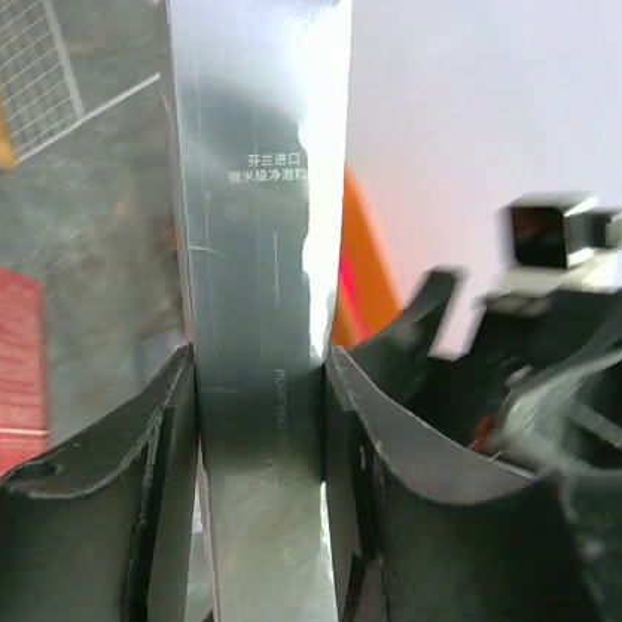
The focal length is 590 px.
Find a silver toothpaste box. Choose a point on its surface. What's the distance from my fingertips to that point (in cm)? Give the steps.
Where the fingertips would meet: pixel (262, 360), depth: about 14.9 cm
Silver toothpaste box: pixel (255, 76), depth: about 10.9 cm
Forward = object depth - fingertip depth = 10.9 - 14.9 = -4.0 cm
Right of the fingertips: about -0.1 cm
Down from the fingertips: about -5.8 cm
Straight-line distance = sqrt(forward^2 + right^2 + down^2) = sqrt((-4.0)^2 + (-0.1)^2 + (-5.8)^2) = 7.0 cm
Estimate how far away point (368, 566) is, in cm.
7.5
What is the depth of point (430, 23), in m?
0.758
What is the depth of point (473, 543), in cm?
4.5
